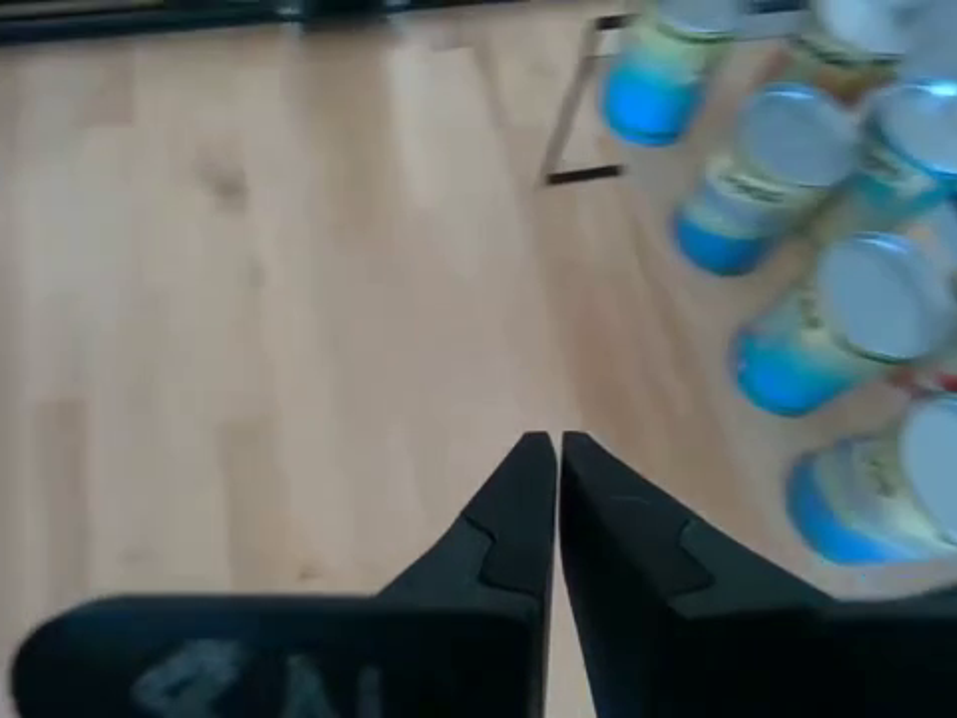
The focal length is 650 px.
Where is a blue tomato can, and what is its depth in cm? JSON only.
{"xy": [678, 38], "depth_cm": 37.2}
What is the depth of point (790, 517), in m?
0.36
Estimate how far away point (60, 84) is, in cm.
59.8
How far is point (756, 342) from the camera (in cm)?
36.5
